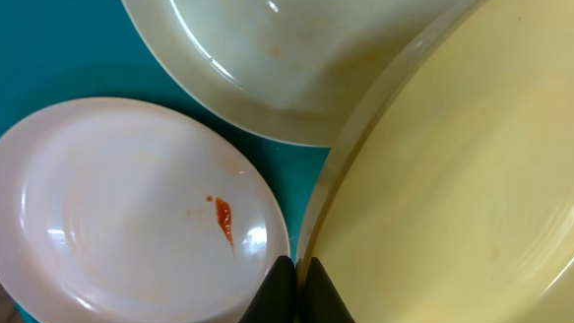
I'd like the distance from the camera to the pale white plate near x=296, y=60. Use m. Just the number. 0.166
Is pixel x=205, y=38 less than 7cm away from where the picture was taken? No.
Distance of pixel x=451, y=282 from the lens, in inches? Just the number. 4.7
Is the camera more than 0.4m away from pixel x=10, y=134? No.
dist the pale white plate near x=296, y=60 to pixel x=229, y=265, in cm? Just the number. 14.0
